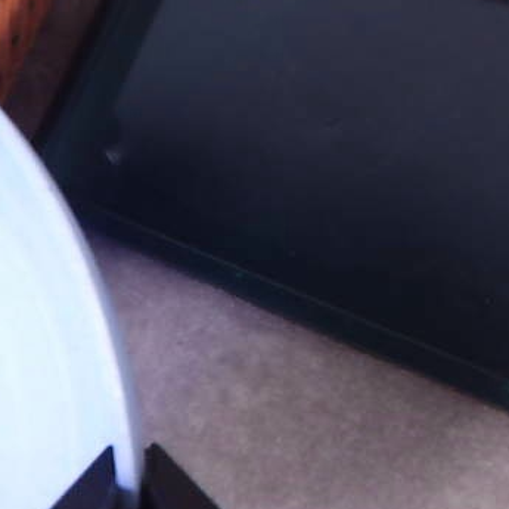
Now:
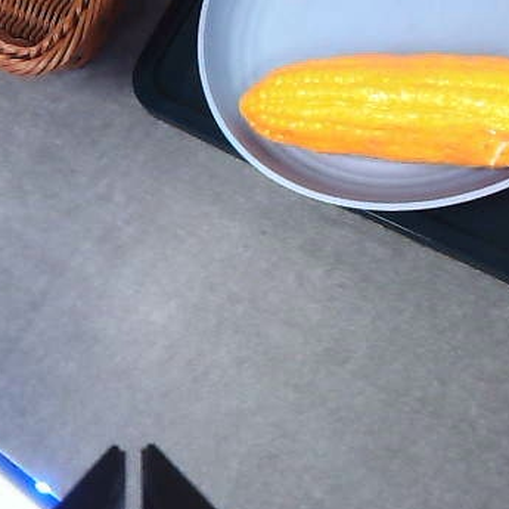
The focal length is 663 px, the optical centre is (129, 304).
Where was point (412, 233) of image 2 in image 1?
[347, 340]
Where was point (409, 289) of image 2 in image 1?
[351, 407]
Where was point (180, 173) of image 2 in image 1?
hidden
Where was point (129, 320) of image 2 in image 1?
hidden
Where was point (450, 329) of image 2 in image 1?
[404, 455]
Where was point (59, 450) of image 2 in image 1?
out of view
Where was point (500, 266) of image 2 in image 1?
[453, 376]
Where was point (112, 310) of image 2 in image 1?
hidden
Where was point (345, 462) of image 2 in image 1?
out of view
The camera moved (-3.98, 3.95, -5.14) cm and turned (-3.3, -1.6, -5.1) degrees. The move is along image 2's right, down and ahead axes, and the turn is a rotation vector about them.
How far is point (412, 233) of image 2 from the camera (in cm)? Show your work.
In image 1: (347, 340)
Lens distortion: small
With the camera's turn undone = (347, 340) rotated by (3.3, 1.6, 5.1) degrees = (365, 322)
Shift in y = 322 - 233 = 89 px
Pixels from centre = 322 - 304 = 18 px
Depth = (focal length · move down - pixels from centre · move ahead) / shift = (663 · 3.95 - 18 · (-5.14)) / 89 = (2618.85 - (-92.52)) / 89 = 2711.37 / 89 = 30.5 cm
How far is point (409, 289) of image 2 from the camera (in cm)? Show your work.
In image 1: (351, 407)
Lens distortion: small
With the camera's turn undone = (351, 407) rotated by (3.3, 1.6, 5.1) degrees = (361, 389)
Shift in y = 389 - 289 = 100 px
Pixels from centre = 389 - 304 = 85 px
Depth = (focal length · move down - pixels from centre · move ahead) / shift = (663 · 3.95 - 85 · (-5.14)) / 100 = (2618.85 - (-436.9)) / 100 = 3055.75 / 100 = 30.6 cm
